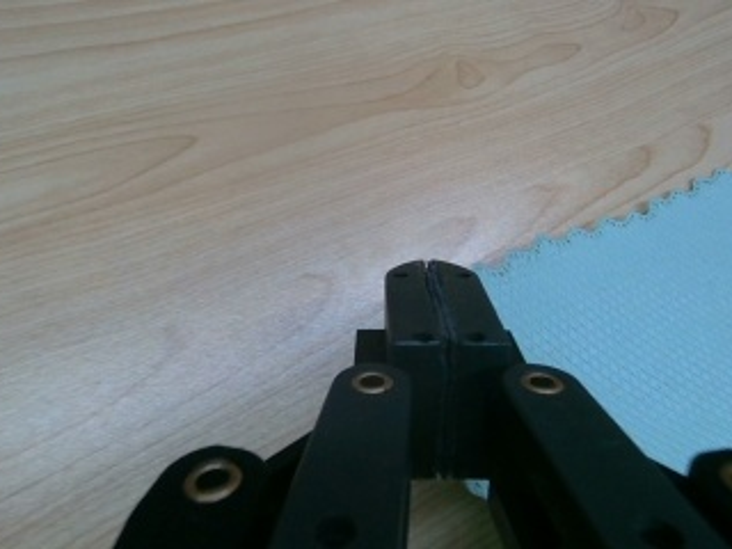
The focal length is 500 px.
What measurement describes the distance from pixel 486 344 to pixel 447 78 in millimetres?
139

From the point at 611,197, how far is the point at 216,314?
137 millimetres

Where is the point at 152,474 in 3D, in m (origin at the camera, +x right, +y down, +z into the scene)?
(-0.049, 0.046, 0.113)

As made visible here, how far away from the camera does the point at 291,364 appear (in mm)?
130

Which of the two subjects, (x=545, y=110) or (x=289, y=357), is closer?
(x=289, y=357)

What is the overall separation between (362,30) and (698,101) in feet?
0.47

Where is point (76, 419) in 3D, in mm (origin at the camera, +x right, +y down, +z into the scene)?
(-68, 34, 117)

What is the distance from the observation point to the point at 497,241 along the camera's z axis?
156 millimetres

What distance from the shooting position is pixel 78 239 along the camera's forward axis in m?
0.14

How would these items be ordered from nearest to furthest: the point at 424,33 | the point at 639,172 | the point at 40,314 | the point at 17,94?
the point at 40,314 < the point at 17,94 < the point at 639,172 < the point at 424,33

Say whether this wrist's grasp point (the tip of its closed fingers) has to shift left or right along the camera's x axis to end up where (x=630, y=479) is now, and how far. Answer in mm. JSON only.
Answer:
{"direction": "right", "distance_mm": 17}

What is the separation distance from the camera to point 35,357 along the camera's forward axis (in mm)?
123

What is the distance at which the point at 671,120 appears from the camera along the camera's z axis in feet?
0.64

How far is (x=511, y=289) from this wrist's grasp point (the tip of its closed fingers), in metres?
0.05

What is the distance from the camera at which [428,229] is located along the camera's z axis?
0.15 metres

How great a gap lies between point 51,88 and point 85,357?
0.10 m

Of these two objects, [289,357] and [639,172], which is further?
[639,172]

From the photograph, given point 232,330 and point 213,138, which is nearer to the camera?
point 232,330

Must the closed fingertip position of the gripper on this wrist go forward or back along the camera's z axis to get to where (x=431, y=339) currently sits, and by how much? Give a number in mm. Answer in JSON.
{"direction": "back", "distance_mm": 30}

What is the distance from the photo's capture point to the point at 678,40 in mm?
222

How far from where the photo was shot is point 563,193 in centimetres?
17.0

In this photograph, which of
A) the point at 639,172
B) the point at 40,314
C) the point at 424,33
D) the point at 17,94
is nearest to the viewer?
the point at 40,314

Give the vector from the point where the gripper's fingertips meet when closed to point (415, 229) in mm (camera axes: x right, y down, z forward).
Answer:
(3, -21, 41)

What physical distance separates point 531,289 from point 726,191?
96 millimetres

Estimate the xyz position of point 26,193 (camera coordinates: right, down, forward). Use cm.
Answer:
(-9.7, -2.3, 14.3)

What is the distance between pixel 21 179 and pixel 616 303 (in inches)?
7.12

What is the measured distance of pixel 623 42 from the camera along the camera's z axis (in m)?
0.22
